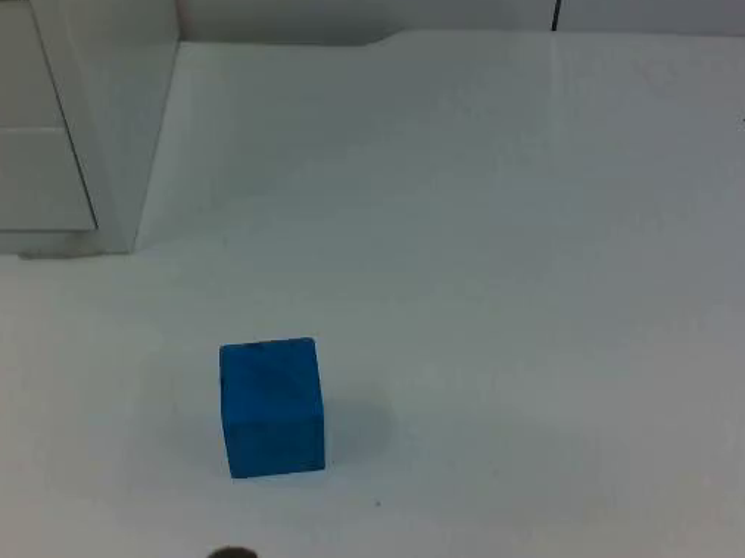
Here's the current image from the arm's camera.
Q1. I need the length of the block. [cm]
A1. 6.8 centimeters

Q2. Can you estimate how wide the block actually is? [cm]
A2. 4.8 centimeters

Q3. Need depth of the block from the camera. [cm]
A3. 43.2 centimeters

